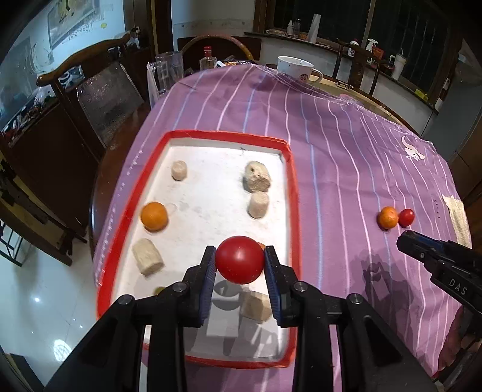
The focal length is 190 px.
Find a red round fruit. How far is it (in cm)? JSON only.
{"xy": [240, 256], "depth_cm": 10.6}
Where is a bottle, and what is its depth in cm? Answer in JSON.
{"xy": [208, 61], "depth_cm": 49.6}
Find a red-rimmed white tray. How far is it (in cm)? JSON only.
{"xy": [206, 206], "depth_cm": 23.6}
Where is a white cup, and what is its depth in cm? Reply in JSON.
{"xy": [298, 68], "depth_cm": 36.8}
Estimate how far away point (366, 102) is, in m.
0.541
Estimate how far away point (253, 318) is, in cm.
15.0
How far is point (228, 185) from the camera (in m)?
0.255
